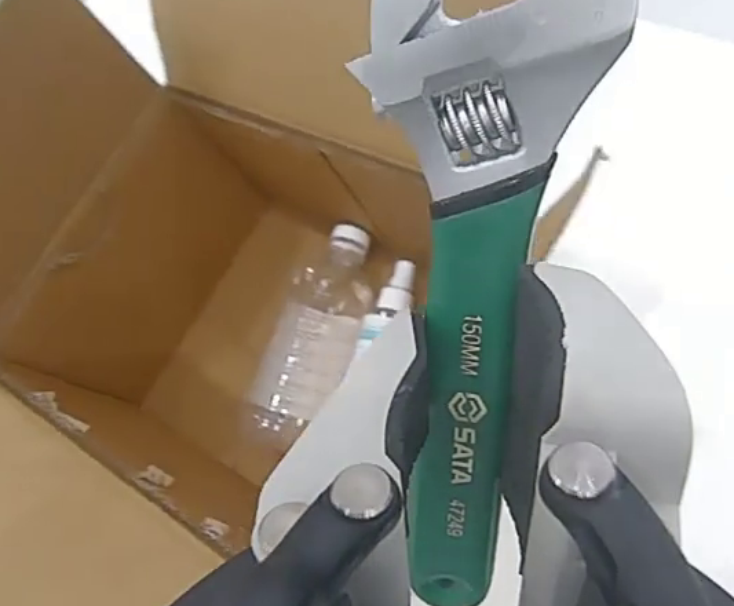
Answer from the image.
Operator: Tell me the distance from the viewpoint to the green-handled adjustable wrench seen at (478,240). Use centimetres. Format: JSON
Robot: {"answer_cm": 11.4}
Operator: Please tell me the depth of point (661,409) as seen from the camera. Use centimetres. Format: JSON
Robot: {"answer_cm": 8.9}
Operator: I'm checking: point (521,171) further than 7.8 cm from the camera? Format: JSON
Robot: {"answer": true}
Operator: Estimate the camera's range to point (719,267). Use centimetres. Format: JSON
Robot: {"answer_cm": 45.6}
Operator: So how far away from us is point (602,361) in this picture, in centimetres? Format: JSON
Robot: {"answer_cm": 9.6}
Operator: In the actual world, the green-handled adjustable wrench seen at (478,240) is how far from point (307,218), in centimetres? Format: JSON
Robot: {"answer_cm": 51.1}
